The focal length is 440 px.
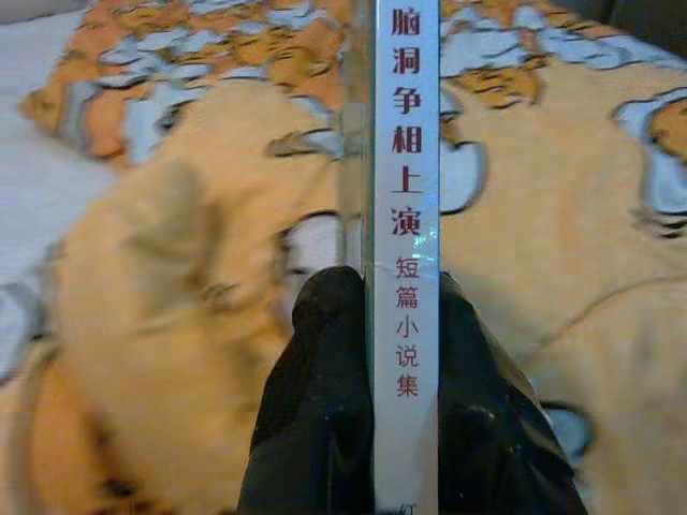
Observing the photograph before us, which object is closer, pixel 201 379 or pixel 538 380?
pixel 201 379

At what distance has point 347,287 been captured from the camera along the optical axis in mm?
81

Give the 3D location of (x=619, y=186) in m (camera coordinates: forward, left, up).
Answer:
(0.401, -0.252, 0.068)

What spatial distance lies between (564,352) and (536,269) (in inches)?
2.68

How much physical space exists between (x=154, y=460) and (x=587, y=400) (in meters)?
0.284

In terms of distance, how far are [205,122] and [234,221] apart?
0.141 meters

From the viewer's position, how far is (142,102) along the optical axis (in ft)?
1.662

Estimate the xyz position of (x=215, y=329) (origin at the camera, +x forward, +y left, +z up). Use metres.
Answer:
(0.285, 0.085, -0.046)

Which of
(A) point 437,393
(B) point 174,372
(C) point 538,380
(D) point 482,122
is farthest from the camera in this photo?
(D) point 482,122

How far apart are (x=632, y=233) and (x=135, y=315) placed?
15.24 inches

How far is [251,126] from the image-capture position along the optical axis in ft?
1.387

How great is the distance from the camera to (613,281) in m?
0.343

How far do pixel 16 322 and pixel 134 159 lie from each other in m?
0.214

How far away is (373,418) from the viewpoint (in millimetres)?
62

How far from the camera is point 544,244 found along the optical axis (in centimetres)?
36.5

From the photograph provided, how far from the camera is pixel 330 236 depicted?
0.329 meters

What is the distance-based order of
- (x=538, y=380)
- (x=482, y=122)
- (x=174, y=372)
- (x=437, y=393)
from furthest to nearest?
1. (x=482, y=122)
2. (x=538, y=380)
3. (x=174, y=372)
4. (x=437, y=393)

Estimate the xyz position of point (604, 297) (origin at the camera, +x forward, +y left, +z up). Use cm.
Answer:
(33.6, -19.9, -3.0)

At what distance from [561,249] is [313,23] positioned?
616 millimetres

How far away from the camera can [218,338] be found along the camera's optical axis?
0.276 metres

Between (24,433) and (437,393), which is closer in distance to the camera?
(437,393)

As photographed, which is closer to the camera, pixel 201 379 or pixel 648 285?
pixel 201 379

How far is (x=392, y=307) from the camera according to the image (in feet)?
0.212
